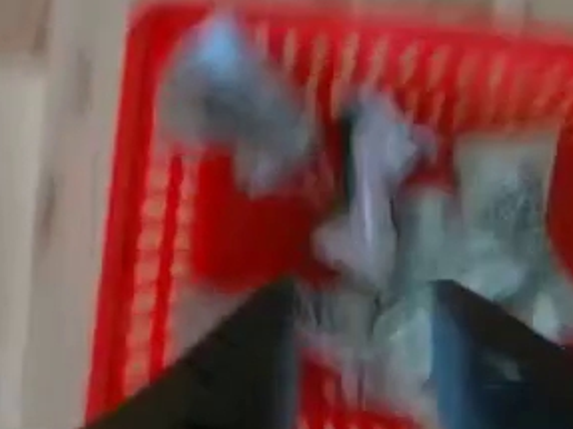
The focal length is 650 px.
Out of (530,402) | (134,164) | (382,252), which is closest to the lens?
(530,402)

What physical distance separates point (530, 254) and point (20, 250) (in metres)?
0.144

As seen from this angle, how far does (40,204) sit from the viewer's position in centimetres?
19.0

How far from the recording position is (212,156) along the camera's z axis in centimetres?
18.4

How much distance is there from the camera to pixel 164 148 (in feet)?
0.476

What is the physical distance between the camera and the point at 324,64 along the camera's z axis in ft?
0.511

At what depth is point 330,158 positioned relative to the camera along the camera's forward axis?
0.597 ft

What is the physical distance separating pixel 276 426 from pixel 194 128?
7.6 centimetres

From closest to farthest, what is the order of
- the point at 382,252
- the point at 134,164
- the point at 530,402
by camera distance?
the point at 530,402, the point at 134,164, the point at 382,252

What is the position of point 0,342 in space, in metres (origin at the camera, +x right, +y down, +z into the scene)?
(-0.081, 0.036, 0.188)

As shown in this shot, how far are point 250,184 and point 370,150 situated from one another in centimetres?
3.5

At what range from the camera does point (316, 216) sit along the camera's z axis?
185 millimetres

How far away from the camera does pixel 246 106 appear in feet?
0.518

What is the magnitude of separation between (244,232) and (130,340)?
0.054 meters

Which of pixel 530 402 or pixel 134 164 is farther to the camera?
pixel 134 164

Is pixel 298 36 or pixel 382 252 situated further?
pixel 382 252

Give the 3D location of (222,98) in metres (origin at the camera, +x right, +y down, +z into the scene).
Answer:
(-0.015, -0.027, 0.152)

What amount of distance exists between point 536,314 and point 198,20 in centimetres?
11.5

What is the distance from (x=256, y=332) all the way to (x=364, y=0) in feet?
0.460

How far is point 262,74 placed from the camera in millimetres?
154

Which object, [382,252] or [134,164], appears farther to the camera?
[382,252]

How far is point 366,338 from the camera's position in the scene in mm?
180

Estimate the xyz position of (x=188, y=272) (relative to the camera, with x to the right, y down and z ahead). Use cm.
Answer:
(-2.6, 1.5, 17.3)
